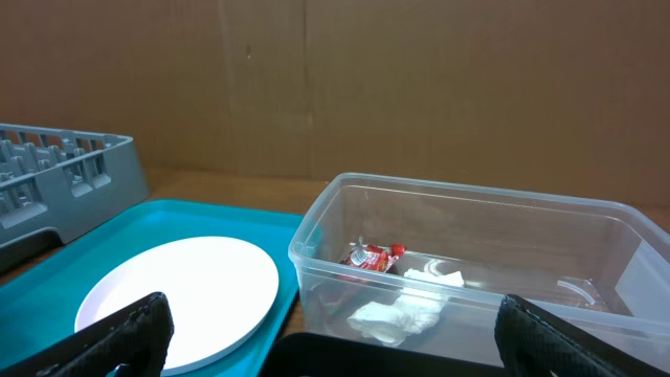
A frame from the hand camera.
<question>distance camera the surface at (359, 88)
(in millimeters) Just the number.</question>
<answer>561</answer>
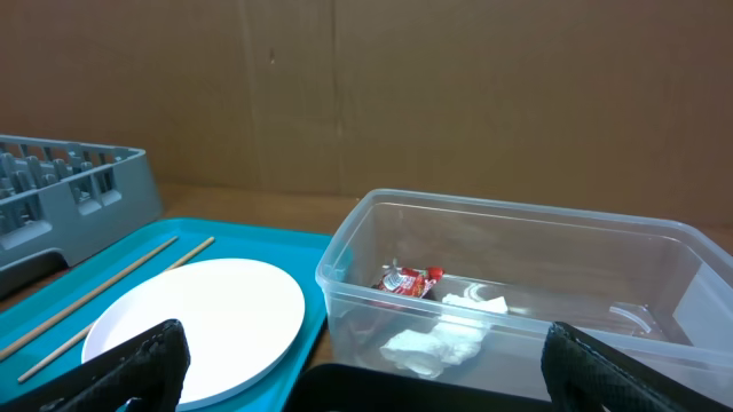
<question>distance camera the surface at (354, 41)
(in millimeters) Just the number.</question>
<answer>539</answer>
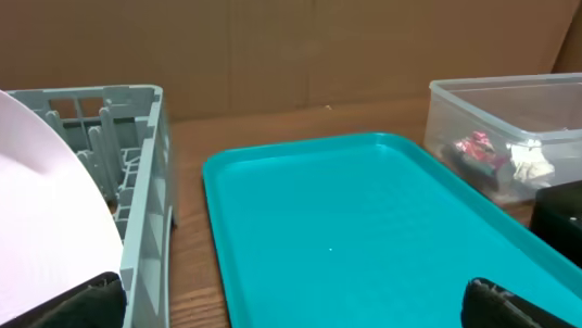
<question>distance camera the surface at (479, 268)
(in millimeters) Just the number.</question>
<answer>321</answer>
